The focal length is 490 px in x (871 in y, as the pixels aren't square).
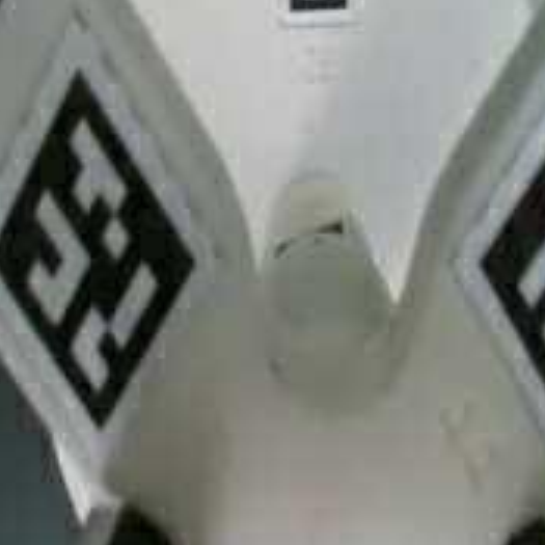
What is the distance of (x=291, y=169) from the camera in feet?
0.578

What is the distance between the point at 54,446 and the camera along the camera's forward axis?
0.201 meters

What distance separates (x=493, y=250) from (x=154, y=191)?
0.042 m

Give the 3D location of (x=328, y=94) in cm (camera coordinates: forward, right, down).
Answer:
(17.2, 2.0, -3.5)

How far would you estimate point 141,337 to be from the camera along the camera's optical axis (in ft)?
0.217

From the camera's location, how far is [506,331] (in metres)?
0.062

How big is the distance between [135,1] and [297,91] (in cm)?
5.8

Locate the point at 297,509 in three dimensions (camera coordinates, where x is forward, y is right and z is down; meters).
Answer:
(0.071, 0.004, 0.019)

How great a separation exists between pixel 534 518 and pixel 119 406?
5.9 centimetres

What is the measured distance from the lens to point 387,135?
0.172 meters

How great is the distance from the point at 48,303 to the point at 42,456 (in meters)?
0.155

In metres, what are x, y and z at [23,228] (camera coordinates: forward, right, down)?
(0.064, -0.031, -0.003)

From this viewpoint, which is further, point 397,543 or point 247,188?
point 247,188

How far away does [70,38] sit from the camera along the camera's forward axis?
2.34 inches

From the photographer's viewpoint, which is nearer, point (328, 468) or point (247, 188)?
point (328, 468)

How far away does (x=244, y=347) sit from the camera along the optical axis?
0.218ft

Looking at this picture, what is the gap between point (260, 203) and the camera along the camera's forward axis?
0.178m

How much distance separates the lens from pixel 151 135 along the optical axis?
2.40 inches

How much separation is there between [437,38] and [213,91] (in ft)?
0.256

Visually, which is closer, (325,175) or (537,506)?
(537,506)

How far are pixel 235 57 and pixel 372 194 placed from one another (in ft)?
0.182
